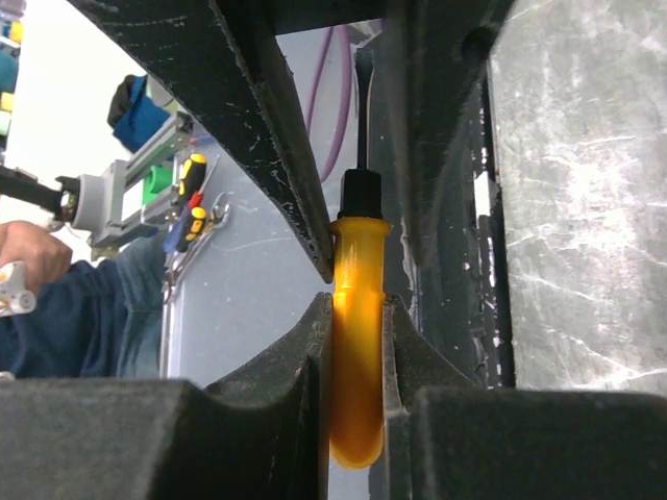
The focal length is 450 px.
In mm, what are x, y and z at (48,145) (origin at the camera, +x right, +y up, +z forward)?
(-1431, 529, 2418)

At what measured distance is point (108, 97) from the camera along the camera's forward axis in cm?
259.7

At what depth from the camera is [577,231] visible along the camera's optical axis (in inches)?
9.35

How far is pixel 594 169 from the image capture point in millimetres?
234

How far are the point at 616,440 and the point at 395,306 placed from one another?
9.8 centimetres

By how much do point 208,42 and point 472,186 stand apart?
0.245 meters

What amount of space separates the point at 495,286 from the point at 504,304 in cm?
1.2

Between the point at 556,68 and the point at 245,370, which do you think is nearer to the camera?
the point at 245,370

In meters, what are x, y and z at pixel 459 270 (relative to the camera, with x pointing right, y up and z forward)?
(0.084, -0.014, 0.296)

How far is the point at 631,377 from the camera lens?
0.208m

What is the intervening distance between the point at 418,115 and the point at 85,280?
1.069 m

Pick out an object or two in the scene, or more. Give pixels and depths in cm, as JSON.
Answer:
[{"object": "screwdriver", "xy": [356, 314], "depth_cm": 12.5}]

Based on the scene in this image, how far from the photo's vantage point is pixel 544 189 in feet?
0.839

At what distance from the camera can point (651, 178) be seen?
211 mm

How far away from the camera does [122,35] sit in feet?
0.251

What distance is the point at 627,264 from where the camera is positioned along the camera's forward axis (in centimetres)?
21.5

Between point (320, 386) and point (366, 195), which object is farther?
point (366, 195)
